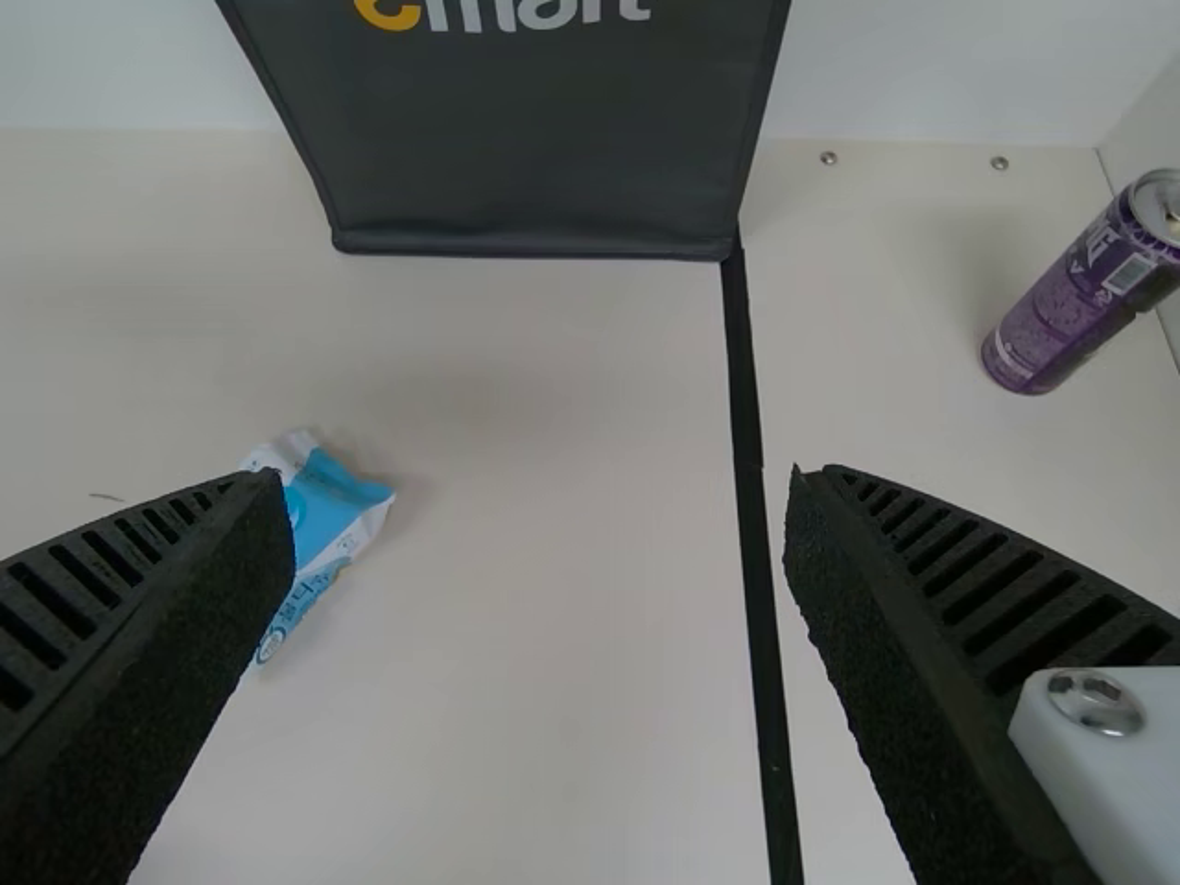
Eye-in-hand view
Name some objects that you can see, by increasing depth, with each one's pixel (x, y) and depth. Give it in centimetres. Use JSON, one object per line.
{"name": "purple can", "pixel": [1127, 260], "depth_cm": 37.9}
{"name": "blue and white packet", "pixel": [334, 515], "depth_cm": 40.7}
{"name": "black emart bag", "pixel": [502, 128], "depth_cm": 44.1}

